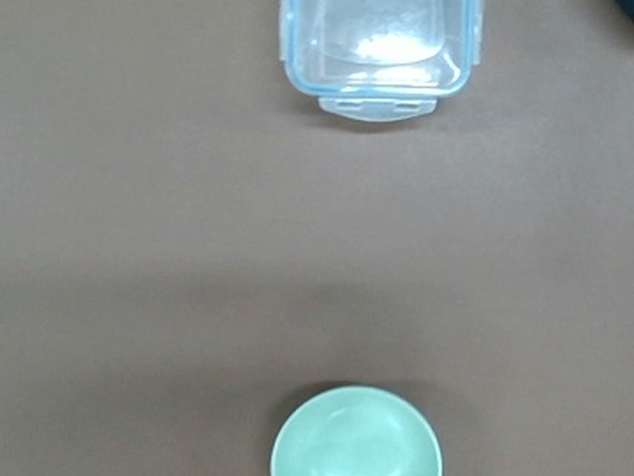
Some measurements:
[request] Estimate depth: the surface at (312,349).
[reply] 22.6 in
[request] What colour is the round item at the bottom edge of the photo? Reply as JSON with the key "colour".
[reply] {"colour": "mint green"}
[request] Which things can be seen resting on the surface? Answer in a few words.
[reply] A clear plastic container, a bowl, and part of a dark object
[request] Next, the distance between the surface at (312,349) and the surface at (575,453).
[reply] 9.6 in
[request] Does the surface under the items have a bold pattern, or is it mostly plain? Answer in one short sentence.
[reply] The surface is mostly plain, with soft shadows across it.
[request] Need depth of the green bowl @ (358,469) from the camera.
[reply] 22.3 in
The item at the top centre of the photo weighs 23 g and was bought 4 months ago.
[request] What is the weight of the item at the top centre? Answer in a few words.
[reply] 23 g
